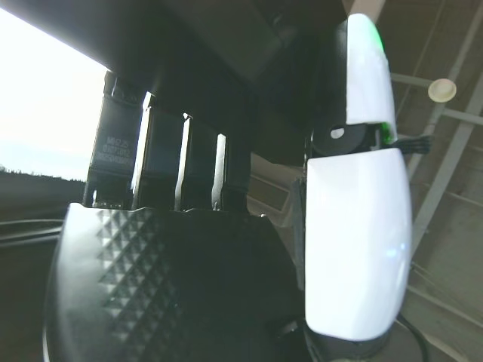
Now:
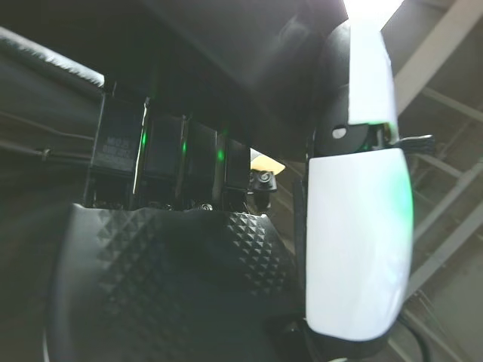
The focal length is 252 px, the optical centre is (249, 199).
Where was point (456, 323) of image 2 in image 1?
[456, 283]
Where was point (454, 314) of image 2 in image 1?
[452, 276]
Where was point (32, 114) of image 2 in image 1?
out of view
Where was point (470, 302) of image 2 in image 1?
[463, 259]
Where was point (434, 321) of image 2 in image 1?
[435, 288]
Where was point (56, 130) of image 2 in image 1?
out of view
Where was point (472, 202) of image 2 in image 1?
[434, 163]
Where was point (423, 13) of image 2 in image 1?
out of view
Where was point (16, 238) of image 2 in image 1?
out of view
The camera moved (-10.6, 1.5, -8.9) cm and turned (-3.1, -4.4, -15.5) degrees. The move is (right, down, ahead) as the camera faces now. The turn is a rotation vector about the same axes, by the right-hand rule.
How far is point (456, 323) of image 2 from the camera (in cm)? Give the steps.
Match in image 1: (456, 283)
Lens distortion: too large to triangulate
Estimated depth ≈ 222.5 cm
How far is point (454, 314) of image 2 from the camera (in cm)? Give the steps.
Match in image 1: (452, 276)
Lens distortion: too large to triangulate
Estimated depth ≈ 222.4 cm
